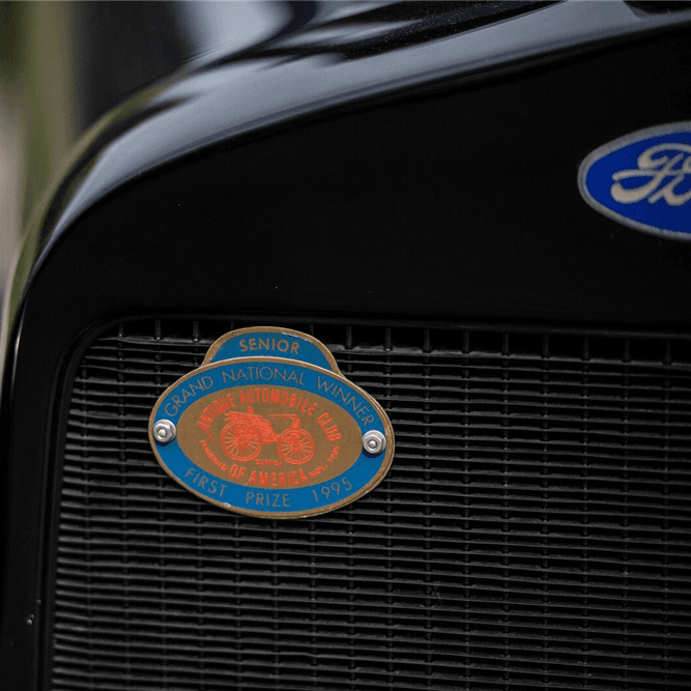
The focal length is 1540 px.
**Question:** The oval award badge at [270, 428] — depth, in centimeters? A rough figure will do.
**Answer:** Relative to the camera, the oval award badge at [270, 428] sits at a depth of 51 centimeters.

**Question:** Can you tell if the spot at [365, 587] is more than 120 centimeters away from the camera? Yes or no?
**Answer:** No.

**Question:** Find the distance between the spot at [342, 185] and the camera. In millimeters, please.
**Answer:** The estimated depth of the spot at [342, 185] from the camera is 488 millimeters.

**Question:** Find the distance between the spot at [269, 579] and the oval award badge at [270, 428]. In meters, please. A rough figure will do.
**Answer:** The vector from the spot at [269, 579] to the oval award badge at [270, 428] has a length of 0.06 meters.

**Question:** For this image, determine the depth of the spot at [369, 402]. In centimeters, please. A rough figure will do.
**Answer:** The spot at [369, 402] has a depth from the camera of 51 centimeters.

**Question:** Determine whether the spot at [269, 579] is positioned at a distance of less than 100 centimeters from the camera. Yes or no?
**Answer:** Yes.

